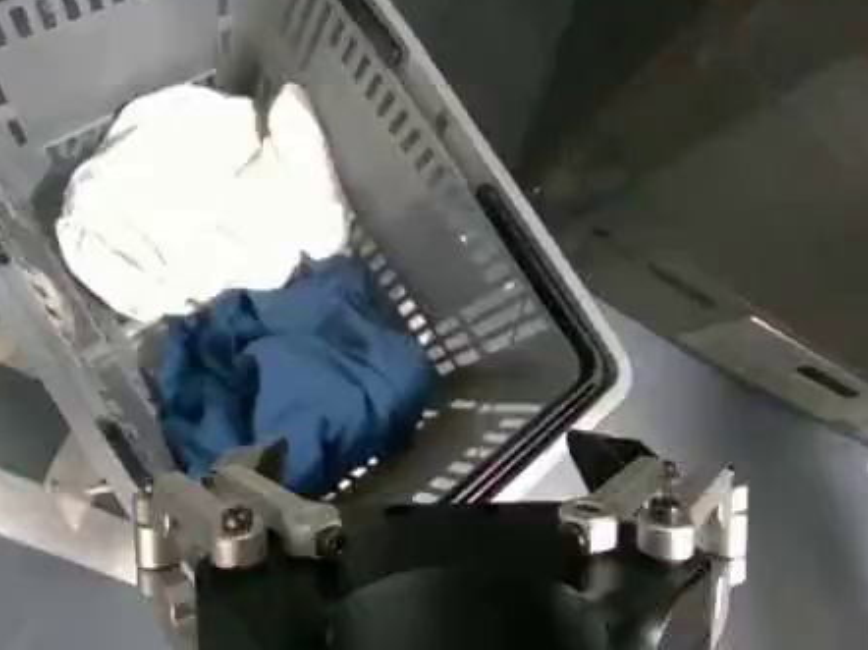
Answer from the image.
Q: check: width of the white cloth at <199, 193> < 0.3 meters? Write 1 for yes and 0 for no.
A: 1
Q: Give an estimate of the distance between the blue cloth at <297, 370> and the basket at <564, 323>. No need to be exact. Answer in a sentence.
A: The vector from the blue cloth at <297, 370> to the basket has a length of 0.19 meters.
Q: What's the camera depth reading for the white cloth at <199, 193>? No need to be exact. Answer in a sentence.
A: In camera coordinates, the white cloth at <199, 193> has a depth of 0.52 meters.
